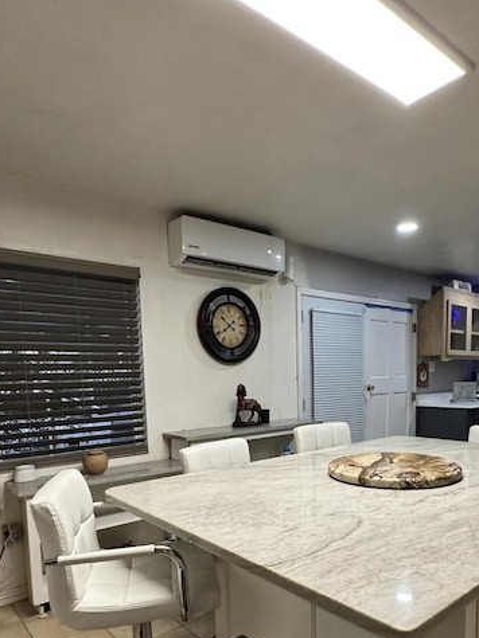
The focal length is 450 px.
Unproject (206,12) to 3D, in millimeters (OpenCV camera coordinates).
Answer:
(-79, -878, 1630)

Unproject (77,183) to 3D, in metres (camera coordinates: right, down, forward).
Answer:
(-0.91, -0.72, 2.98)

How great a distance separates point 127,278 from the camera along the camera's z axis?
322 centimetres

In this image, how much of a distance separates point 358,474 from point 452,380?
483 centimetres

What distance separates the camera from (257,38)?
1719mm

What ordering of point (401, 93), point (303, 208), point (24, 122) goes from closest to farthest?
point (401, 93), point (24, 122), point (303, 208)

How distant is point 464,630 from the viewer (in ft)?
2.37

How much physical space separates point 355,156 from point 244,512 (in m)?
2.00

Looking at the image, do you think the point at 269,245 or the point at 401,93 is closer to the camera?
the point at 401,93

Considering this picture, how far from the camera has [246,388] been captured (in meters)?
3.67

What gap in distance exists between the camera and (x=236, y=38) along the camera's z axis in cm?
173

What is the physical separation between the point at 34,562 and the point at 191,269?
2140 millimetres

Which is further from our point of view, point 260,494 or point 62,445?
point 62,445

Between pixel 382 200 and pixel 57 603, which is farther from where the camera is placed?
pixel 382 200

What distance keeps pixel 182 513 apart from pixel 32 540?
1641 mm

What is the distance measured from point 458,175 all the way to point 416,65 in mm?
1124

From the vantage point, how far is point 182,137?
7.93 ft

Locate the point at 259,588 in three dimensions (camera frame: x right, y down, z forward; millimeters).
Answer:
(55, 791, 1175)

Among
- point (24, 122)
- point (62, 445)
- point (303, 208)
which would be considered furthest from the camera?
point (303, 208)

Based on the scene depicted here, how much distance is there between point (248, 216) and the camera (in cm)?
353

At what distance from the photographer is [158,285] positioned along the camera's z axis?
333 cm

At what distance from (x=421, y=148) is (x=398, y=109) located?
1.36 ft

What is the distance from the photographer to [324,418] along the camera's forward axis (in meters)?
4.17
